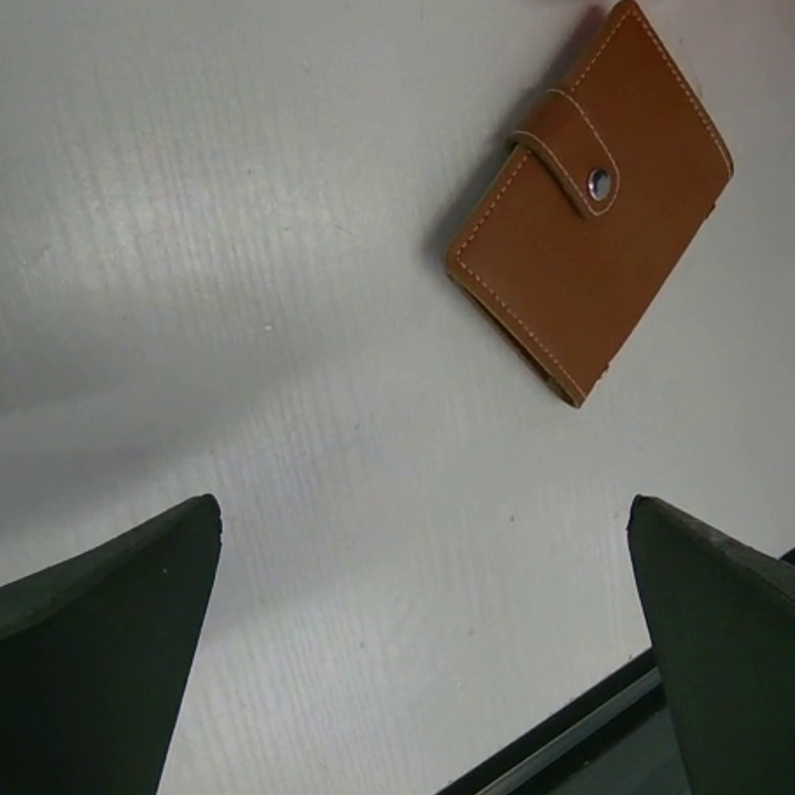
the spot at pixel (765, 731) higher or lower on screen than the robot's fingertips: lower
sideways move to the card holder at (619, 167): 6.2 centimeters to the right
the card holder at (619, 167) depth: 21.6 centimeters
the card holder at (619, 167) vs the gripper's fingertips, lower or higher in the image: higher
